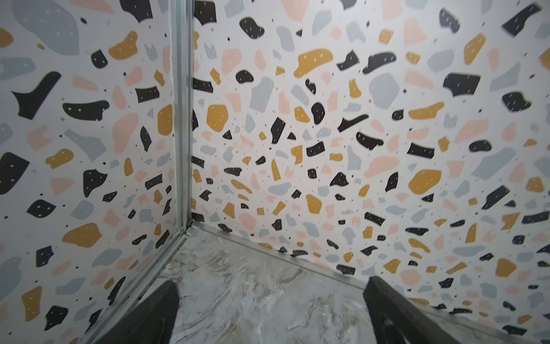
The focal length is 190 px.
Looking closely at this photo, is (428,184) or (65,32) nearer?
(65,32)

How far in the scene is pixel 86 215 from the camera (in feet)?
1.044

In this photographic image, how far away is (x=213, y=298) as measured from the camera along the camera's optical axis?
440mm

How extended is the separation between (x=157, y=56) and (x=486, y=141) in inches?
25.41

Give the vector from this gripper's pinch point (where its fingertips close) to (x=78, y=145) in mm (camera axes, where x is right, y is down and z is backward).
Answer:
(-278, -97, -183)

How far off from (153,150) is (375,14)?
48.2cm

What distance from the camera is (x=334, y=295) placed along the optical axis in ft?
1.696

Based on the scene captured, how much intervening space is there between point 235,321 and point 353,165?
41.4 centimetres

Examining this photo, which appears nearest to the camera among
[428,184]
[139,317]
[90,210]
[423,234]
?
[139,317]

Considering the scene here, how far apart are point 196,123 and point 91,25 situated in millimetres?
232

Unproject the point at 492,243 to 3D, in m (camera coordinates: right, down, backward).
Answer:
(0.533, 0.144, -0.464)

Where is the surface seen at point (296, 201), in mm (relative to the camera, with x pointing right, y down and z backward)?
(67, 57, -520)

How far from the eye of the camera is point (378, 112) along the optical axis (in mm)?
387

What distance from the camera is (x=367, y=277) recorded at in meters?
0.587

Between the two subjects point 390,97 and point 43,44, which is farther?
point 390,97

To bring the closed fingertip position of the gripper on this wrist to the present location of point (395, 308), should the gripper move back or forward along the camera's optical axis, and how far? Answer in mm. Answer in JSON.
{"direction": "back", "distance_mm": 21}

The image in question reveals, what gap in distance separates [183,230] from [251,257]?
226 millimetres

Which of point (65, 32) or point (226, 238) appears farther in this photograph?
point (226, 238)

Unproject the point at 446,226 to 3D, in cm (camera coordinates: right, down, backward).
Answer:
(42.6, 10.6, -46.9)

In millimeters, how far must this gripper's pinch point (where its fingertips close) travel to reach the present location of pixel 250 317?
411

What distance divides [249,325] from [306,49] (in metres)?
0.535

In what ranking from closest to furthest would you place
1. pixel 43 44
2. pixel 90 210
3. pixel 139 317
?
pixel 139 317, pixel 43 44, pixel 90 210

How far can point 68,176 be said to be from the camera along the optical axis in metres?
0.277

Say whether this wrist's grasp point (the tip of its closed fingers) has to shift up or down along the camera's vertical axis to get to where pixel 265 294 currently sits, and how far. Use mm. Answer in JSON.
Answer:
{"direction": "down", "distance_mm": 214}

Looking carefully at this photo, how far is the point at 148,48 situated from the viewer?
0.335 m

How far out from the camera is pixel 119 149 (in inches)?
13.41

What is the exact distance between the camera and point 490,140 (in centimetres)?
37.3
